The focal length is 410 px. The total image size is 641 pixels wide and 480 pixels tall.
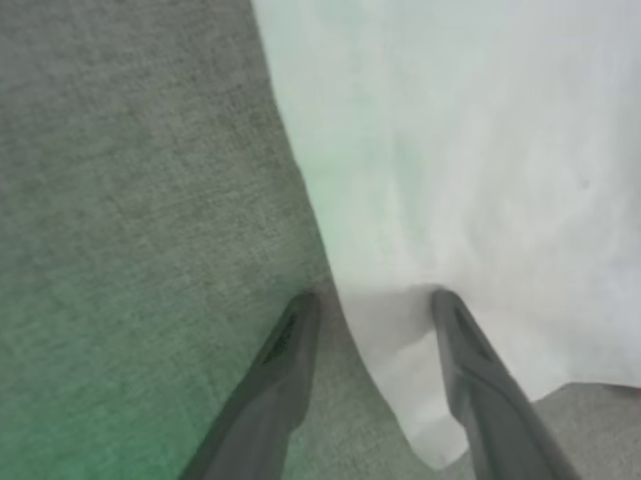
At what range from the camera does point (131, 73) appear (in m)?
0.075

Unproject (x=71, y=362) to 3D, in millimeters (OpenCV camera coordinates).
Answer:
(-45, 22, 81)

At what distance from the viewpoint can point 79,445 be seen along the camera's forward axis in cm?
8.3

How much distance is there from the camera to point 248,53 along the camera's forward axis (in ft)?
0.260

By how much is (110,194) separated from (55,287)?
18 millimetres

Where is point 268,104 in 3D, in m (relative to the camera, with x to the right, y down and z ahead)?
(-0.010, -0.026, 0.081)

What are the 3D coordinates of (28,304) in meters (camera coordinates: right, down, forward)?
(-0.051, 0.011, 0.078)

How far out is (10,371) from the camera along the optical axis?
79 mm

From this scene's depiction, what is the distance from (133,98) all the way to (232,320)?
0.044 metres

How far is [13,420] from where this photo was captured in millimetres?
80

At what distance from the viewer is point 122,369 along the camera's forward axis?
0.266 feet

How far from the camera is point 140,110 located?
7.6 centimetres

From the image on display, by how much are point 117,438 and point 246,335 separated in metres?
0.031

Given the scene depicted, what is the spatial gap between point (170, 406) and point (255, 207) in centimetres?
4.2

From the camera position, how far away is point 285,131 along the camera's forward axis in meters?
0.083

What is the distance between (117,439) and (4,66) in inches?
2.72

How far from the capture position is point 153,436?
0.085 meters
